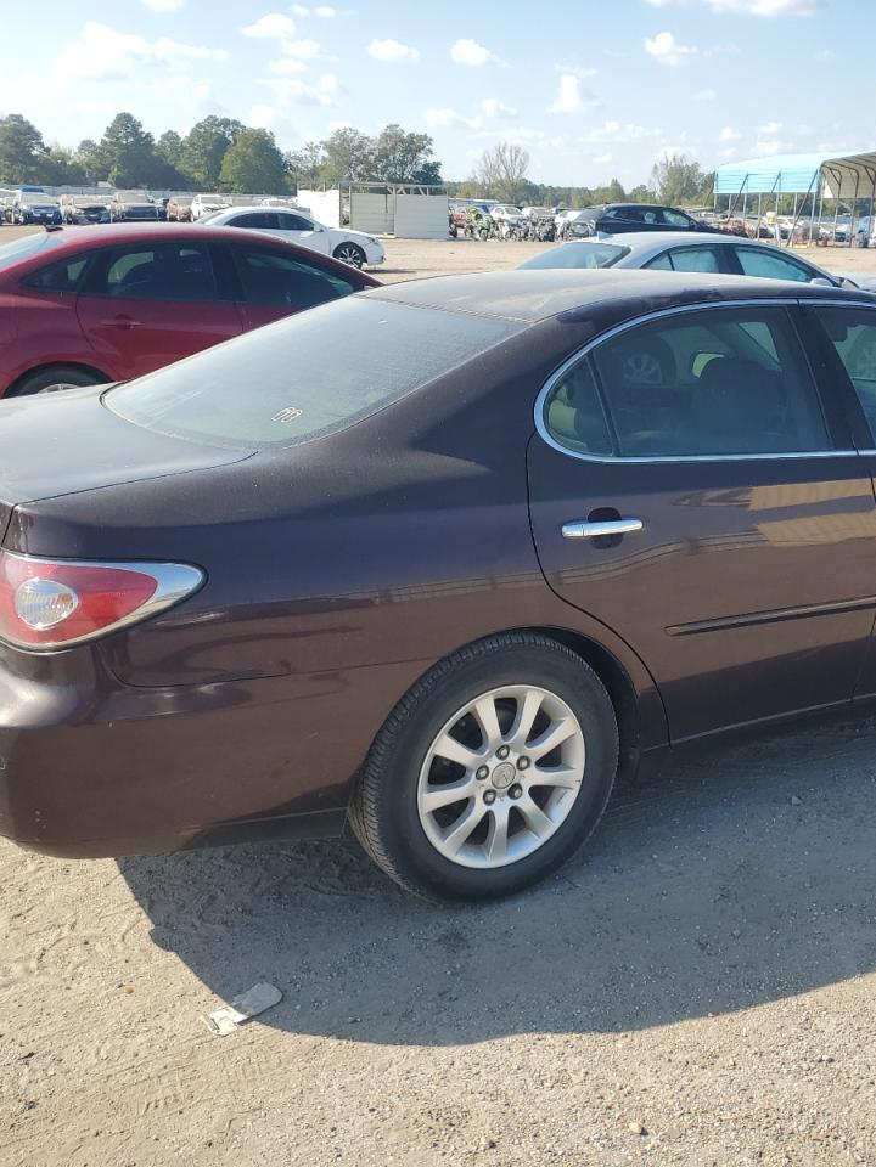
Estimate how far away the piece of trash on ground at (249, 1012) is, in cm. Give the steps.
Edge pixels: (208, 1029), (278, 988)
Real size ≈ 19.3 cm
Size in pixels = √((278 - 208)² + (1029 - 988)²) = 81 px
Focal length ≈ 1210 px
Depth = focal length · real size / size in pixels = 1210 · 19.3 / 81 = 288.3 cm
